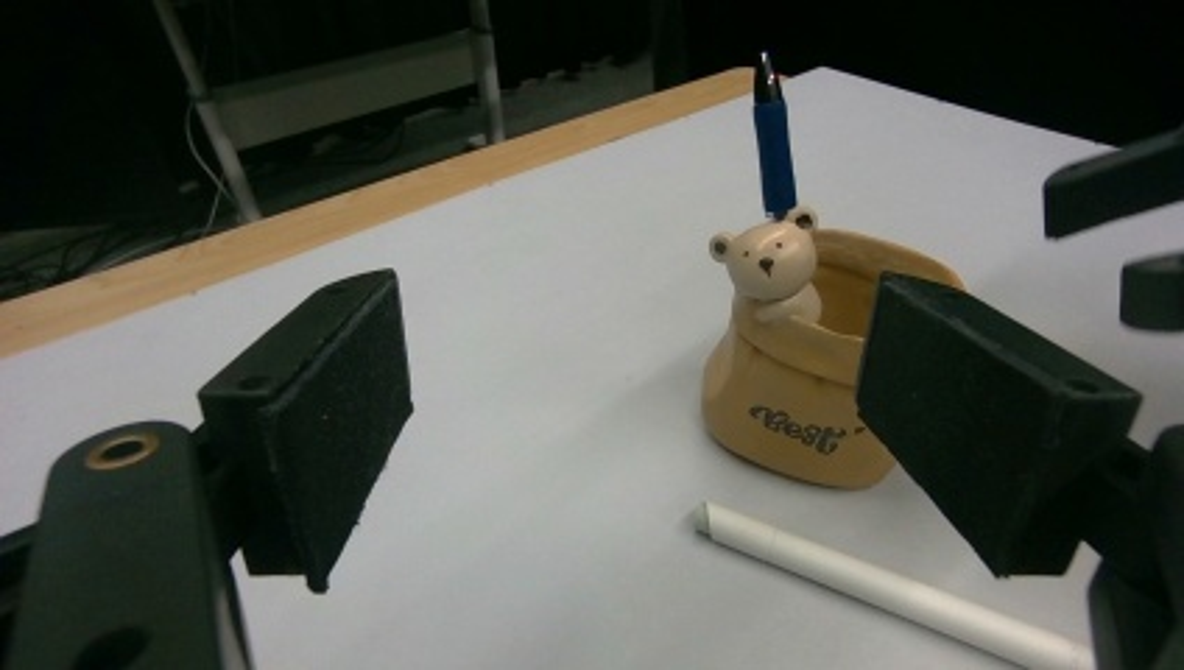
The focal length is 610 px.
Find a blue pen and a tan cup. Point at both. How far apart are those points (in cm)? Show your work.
Blue pen: pixel (772, 118), depth ≈ 20.9 cm
Tan cup: pixel (783, 367), depth ≈ 21.0 cm
Difference across the image ≈ 8.6 cm
Depth difference = 21.0 − 20.9 = 0.1 cm
Distance = √(difference across the image² + depth difference²) = √(8.6² + 0.1²) = 8.6 cm
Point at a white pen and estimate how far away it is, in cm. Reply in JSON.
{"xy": [1009, 637], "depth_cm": 19.4}
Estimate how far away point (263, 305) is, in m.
0.339
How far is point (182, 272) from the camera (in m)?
0.398
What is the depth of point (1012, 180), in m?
0.426
